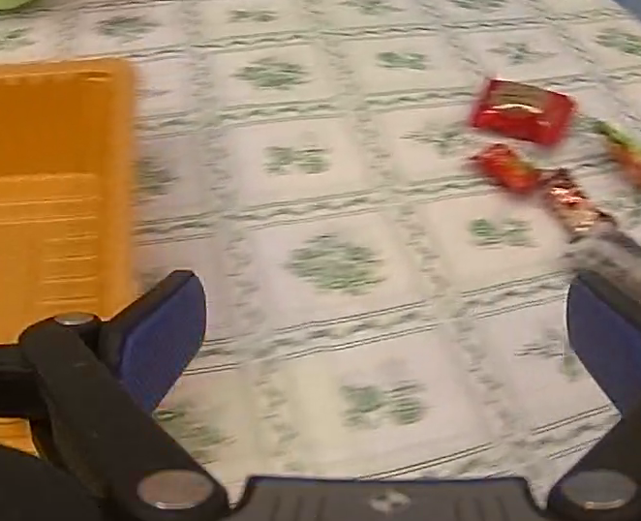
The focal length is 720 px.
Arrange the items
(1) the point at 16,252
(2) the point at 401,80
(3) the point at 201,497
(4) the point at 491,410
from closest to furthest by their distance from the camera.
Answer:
(3) the point at 201,497, (4) the point at 491,410, (1) the point at 16,252, (2) the point at 401,80

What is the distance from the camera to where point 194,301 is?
137 mm

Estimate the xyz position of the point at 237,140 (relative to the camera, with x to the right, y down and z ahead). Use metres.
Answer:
(-0.053, -0.075, 0.455)

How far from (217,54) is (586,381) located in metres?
0.345

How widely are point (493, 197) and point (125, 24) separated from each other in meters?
0.320

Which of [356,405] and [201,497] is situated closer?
[201,497]

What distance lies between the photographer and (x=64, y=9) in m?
0.554

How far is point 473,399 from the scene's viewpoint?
0.339m

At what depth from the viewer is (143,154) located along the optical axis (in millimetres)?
445

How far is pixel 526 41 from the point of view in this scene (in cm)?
55.4

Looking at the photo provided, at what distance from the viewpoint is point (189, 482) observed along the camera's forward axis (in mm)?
69

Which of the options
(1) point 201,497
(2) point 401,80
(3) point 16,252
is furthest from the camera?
(2) point 401,80

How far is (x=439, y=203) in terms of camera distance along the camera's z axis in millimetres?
427

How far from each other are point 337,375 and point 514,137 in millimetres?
222

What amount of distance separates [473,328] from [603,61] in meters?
0.303

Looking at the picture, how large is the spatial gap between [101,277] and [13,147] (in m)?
0.107

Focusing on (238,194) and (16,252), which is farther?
(238,194)

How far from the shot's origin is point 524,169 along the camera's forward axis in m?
0.431

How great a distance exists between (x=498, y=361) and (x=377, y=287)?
0.075m

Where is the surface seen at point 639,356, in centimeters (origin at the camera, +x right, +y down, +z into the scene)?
(4.8, 1.6, 10.3)

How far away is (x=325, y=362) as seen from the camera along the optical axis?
352 mm

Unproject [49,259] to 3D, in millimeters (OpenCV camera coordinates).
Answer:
(-149, 4, 382)

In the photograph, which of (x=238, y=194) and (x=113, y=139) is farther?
(x=238, y=194)
